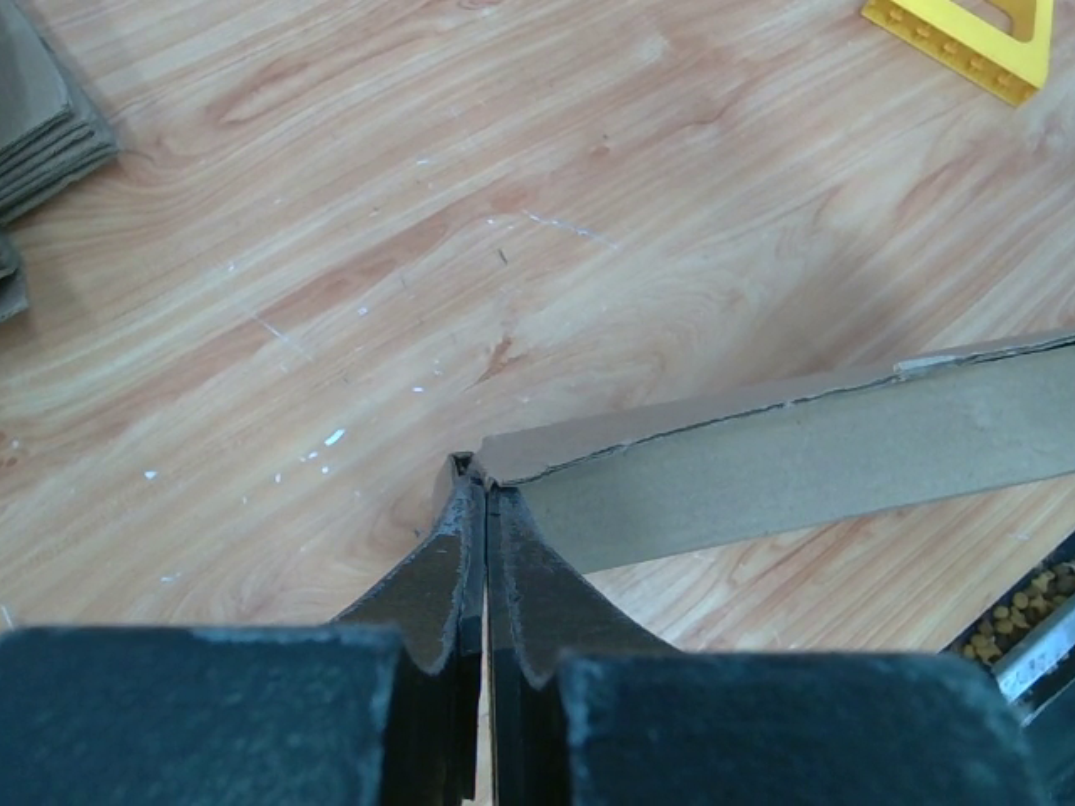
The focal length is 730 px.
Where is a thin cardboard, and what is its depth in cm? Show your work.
Position in the image: (652, 482)
Edge pixels: (831, 373), (858, 513)
Apparent size = sqrt((858 - 831)^2 + (513 - 373)^2) = 143 px
Actual size ≈ 3.2 cm
Depth = focal length * actual size / apparent size = 730 * 3.2 / 143 = 16.3 cm
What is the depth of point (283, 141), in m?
0.31
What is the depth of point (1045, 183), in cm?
36.3
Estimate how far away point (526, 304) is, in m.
0.31
